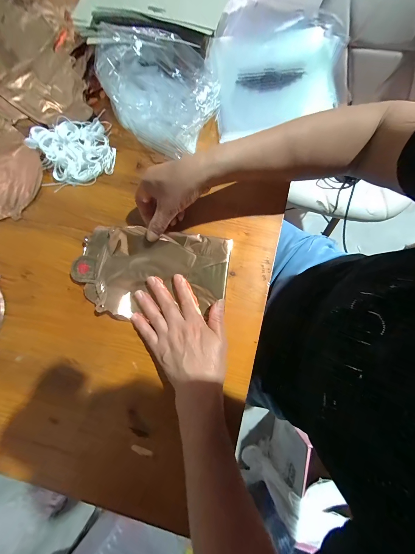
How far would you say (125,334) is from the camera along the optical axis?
0.305 metres

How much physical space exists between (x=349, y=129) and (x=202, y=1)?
0.433 metres

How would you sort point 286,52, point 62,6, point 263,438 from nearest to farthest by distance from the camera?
1. point 286,52
2. point 62,6
3. point 263,438

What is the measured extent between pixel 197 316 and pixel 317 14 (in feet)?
1.996

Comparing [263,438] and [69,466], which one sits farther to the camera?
[263,438]

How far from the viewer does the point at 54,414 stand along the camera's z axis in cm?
28.3

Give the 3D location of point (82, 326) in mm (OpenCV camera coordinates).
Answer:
(-179, 71, 307)

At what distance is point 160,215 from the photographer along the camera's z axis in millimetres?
281

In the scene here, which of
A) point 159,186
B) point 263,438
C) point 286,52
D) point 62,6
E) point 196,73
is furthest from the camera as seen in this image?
point 263,438

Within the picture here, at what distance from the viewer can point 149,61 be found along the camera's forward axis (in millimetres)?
343

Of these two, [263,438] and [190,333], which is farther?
[263,438]

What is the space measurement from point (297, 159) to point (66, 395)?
0.428 metres

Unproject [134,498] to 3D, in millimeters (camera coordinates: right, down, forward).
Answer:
(-89, 269, 260)

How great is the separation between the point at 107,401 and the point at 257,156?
1.201ft

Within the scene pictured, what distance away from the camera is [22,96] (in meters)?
0.389

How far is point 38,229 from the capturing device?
13.48 inches

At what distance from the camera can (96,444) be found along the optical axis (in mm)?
275

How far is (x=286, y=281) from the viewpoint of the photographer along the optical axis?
469 mm

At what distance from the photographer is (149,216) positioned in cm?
31.0

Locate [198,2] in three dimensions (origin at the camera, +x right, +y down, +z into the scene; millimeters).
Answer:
(-17, -534, 416)

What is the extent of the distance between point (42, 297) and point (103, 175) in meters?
0.217

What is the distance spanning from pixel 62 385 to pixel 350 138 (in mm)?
479
